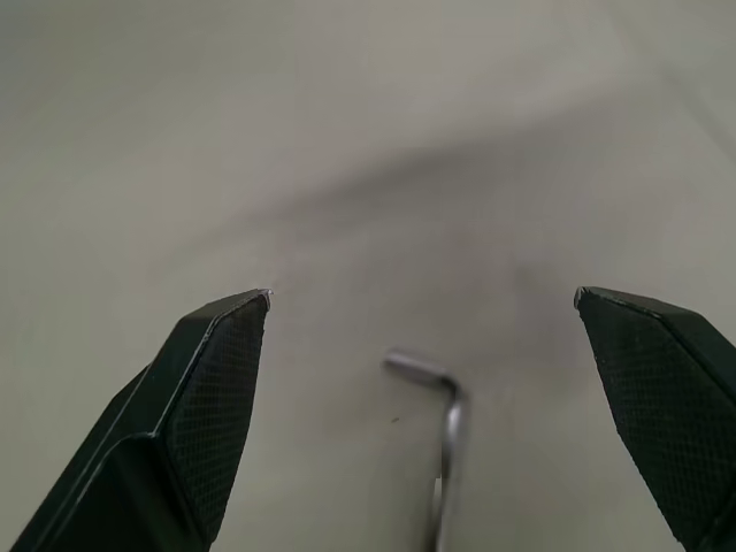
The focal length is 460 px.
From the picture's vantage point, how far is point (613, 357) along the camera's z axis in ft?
0.284

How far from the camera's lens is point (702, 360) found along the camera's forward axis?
0.064m

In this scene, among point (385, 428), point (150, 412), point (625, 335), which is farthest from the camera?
point (385, 428)

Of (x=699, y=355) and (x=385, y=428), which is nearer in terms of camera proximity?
(x=699, y=355)

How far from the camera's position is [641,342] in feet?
0.254

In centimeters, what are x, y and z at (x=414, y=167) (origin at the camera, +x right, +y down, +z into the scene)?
(1.9, -4.0, 16.7)

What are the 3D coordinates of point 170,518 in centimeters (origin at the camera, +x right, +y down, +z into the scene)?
(-2.6, 3.4, 6.2)

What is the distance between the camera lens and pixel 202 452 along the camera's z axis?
0.067 m

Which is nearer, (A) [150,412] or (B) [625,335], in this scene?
(A) [150,412]

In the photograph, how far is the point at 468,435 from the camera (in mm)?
126

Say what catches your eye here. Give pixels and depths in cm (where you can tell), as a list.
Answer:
- loose hex key (447, 431): 12.7 cm
- worktop (368, 137)

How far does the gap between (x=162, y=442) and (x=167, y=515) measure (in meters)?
0.012

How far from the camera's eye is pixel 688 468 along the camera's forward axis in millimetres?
66

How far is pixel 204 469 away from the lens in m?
0.067

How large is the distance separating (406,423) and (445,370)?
0.019 m

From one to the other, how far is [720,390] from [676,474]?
0.017m

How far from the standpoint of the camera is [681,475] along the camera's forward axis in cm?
6.7
